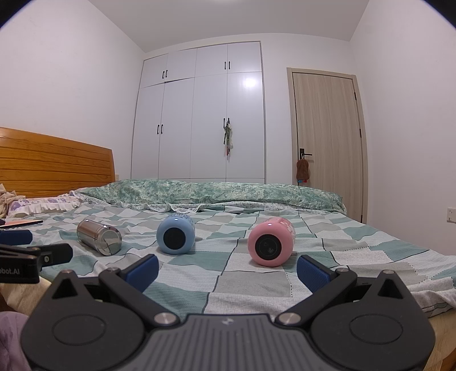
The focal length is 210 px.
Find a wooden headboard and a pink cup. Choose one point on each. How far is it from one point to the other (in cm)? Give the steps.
Wooden headboard: pixel (84, 166), depth ≈ 165.0 cm
Pink cup: pixel (271, 240), depth ≈ 34.6 cm
Gap across the image ≈ 150.6 cm
Depth gap = 165.0 - 34.6 = 130.4 cm
Total distance = √(gap across the image² + depth gap²) = √(150.6² + 130.4²) = 199.2 cm
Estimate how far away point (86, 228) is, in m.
0.405
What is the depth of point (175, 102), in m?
2.370
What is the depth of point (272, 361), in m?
0.042
